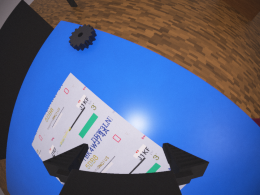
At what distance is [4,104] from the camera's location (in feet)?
1.049

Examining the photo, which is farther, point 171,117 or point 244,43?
point 244,43

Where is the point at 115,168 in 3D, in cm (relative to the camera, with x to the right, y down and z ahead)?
(-2.4, 11.8, 16.9)

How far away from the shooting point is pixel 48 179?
183 mm

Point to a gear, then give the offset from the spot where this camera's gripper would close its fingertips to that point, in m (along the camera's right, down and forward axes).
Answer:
[84, 39], offset (-0.082, -0.163, 0.080)

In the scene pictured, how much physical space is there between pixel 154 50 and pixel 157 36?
163 mm

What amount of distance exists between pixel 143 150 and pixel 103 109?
91 mm

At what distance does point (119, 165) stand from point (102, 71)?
0.162 metres

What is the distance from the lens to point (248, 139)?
5.36 inches

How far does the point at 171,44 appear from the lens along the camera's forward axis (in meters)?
0.980

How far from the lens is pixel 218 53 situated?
90.0 cm

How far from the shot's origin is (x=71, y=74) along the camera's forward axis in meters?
0.206

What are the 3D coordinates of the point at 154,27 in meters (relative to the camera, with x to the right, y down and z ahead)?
(0.250, -0.724, 1.034)

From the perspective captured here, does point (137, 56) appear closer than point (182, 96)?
No

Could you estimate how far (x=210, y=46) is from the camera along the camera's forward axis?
0.921 m

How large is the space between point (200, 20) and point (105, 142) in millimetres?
1508

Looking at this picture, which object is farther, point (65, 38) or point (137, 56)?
point (65, 38)

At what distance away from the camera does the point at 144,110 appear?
17.7 cm
